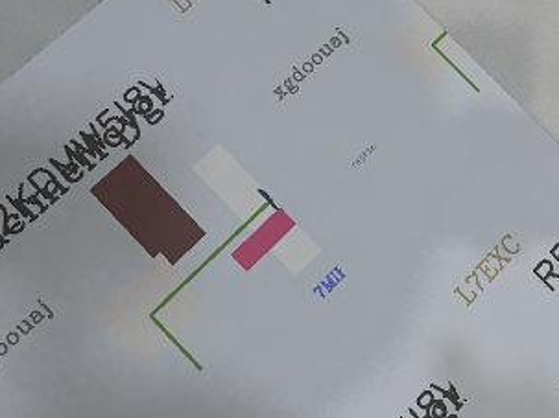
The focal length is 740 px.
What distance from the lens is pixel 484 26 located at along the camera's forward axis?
22.6 cm

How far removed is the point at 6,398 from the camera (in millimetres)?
132

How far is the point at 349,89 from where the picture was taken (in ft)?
0.523

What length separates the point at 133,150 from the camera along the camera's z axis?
0.146 metres

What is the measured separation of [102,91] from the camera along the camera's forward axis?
14.7cm

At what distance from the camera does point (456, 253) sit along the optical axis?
0.519 ft

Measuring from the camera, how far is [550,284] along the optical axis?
0.162 meters

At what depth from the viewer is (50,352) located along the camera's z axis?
13.5 centimetres

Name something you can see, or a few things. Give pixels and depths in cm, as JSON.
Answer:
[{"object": "box", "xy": [218, 343], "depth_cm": 14.3}]
